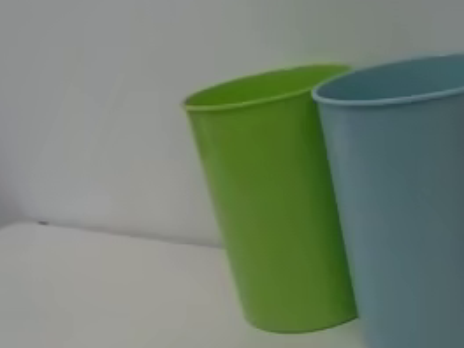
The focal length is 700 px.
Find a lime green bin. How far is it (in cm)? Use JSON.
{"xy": [264, 157], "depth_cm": 57.8}
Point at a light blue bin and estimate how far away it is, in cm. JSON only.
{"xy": [427, 185], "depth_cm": 48.4}
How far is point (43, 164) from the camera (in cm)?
106.0
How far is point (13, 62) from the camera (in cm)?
98.9
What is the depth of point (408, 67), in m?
0.598
